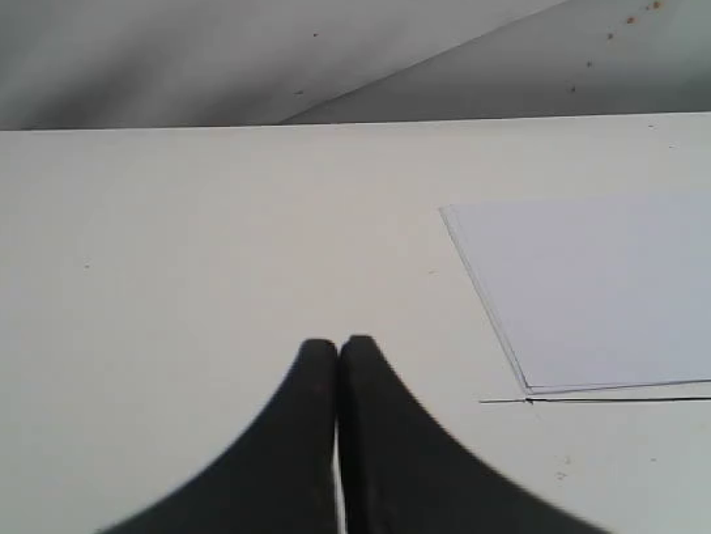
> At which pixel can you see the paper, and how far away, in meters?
(622, 293), 0.470 m
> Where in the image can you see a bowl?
I don't see a bowl.
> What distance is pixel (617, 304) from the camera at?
Measured from the camera, pixel (617, 304) is 0.461 m away.
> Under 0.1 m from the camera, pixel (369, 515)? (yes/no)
yes
